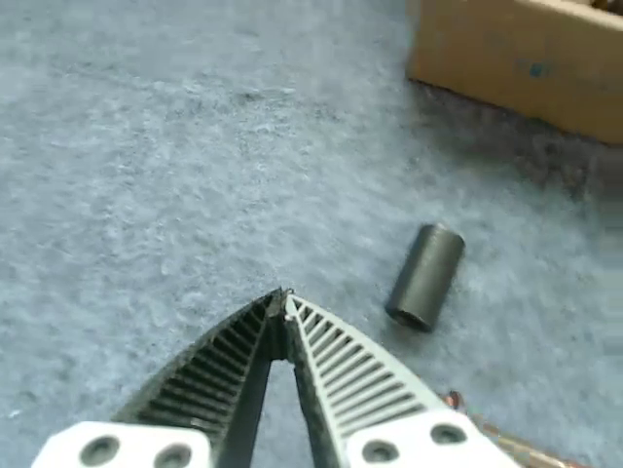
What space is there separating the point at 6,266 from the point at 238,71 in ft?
0.394

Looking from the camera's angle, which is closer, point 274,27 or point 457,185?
point 457,185

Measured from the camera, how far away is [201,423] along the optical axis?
0.268 ft

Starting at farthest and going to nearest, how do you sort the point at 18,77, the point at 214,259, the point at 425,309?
the point at 18,77 → the point at 214,259 → the point at 425,309

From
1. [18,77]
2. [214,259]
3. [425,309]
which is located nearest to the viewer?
[425,309]

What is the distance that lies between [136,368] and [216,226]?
0.189 ft

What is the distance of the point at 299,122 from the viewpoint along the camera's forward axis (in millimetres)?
184

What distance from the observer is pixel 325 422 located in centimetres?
8.4

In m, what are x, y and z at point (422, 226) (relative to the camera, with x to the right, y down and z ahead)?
(0.040, -0.003, 0.158)

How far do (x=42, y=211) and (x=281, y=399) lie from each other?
117mm

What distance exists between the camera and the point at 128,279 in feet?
0.538

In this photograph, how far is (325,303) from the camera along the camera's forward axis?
16.1 centimetres

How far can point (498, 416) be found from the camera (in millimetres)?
149

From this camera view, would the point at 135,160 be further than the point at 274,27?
No

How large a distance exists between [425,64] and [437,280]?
3.55 inches

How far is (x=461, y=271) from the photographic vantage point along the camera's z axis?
16.4cm

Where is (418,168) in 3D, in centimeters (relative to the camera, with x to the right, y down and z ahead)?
(4.3, -2.7, 17.7)

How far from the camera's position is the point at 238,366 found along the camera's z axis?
97 mm

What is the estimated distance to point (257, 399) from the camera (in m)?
0.101

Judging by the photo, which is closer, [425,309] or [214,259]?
[425,309]

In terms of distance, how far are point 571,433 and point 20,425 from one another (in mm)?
185

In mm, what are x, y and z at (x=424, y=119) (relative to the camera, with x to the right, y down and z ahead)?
(47, -48, 185)

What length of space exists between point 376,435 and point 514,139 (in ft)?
0.485
